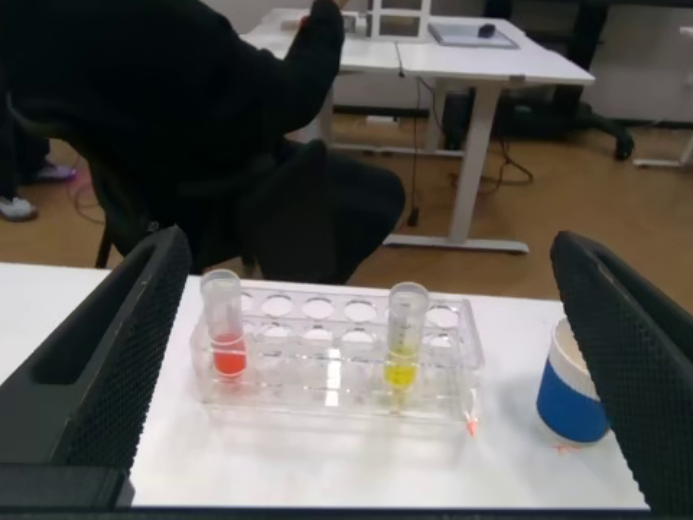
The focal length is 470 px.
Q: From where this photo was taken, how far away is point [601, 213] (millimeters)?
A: 2191 millimeters
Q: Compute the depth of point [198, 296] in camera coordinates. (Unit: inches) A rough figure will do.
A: 21 inches
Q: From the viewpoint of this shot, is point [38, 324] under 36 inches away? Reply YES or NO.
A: YES
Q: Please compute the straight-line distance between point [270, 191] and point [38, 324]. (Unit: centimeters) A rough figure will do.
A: 53 centimeters
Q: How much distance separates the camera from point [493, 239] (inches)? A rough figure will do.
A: 78 inches
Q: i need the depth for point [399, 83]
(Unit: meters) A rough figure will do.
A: 3.19 meters
